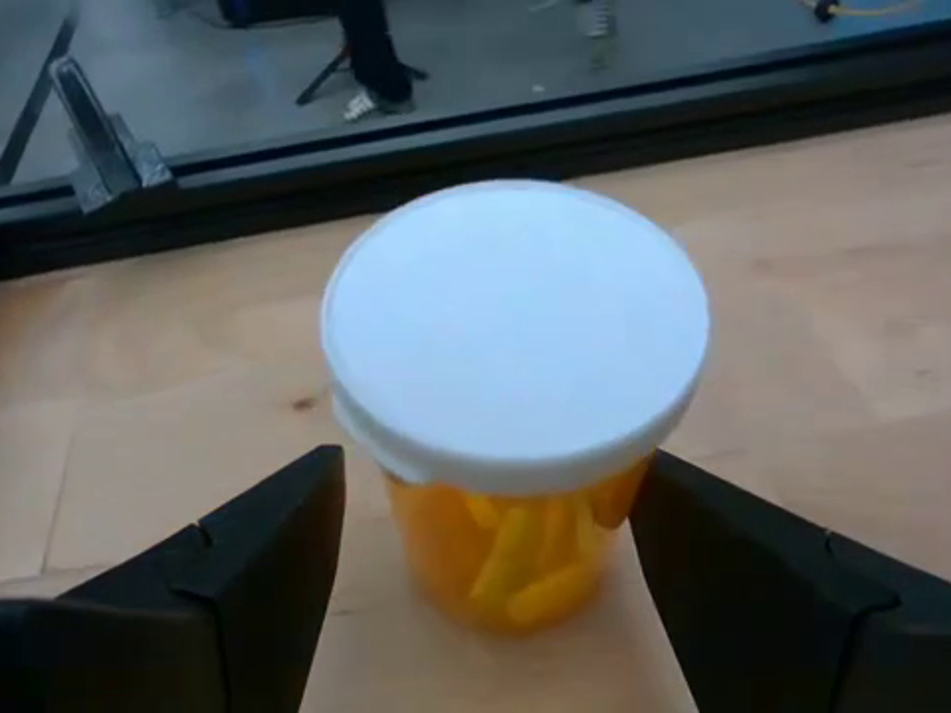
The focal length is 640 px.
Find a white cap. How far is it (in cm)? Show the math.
Position in the image: (518, 317)
Edges: (321, 337), (706, 337)
Size in the image = 706 - 321 = 385 px
Real size ≈ 4.9 cm
Distance from the camera = focal length * real size / size in the image = 640 * 4.9 / 385 = 8.1 cm
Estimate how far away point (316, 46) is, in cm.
230.5
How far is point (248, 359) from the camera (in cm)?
16.8
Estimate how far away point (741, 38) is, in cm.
202.7
